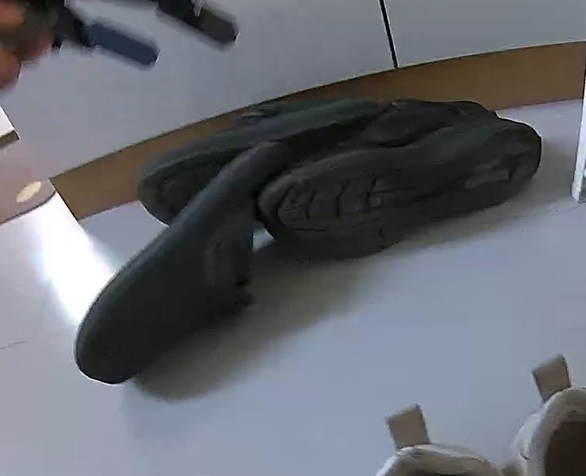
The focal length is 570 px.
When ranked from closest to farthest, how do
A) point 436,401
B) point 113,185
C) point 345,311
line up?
point 436,401 → point 345,311 → point 113,185

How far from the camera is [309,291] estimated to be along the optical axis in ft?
1.83

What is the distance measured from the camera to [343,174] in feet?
1.69

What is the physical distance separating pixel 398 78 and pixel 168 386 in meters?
0.44

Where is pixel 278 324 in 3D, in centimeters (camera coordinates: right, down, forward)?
(-1.4, 8.2, 53.8)

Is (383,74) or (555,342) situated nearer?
(555,342)

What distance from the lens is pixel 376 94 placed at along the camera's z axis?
2.264ft

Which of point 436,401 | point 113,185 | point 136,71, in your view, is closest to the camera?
point 436,401

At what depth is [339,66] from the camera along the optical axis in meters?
0.67

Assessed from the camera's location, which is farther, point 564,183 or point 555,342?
point 564,183

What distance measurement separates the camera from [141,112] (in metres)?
0.70

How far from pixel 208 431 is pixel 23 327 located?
348 millimetres

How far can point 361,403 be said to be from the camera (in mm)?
445

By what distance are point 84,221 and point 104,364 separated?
0.38 metres

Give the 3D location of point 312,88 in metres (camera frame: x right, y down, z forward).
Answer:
(0.021, -0.184, 0.687)

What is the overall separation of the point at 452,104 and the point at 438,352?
26.5 cm

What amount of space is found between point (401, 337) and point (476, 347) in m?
0.07

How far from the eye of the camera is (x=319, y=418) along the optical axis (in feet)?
1.47

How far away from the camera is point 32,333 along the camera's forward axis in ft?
2.16

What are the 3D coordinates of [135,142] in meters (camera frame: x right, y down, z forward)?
(-0.207, -0.131, 0.732)

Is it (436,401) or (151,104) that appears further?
(151,104)

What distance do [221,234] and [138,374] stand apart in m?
0.17

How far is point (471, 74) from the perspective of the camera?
2.186 ft
